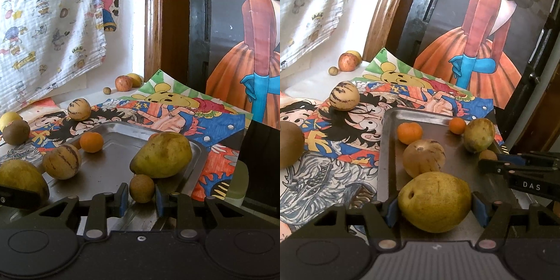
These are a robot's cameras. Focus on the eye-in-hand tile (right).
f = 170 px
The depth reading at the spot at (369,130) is 25.1 centimetres.
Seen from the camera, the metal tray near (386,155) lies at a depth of 19.8 centimetres.
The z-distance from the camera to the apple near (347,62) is 43.6 centimetres.
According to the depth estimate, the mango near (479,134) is 25.0 centimetres from the camera.
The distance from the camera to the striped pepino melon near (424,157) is 17.6 centimetres.
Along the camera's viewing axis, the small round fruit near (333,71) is 40.4 centimetres out.
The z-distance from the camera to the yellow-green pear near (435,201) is 11.4 centimetres.
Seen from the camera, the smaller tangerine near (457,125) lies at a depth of 29.9 centimetres.
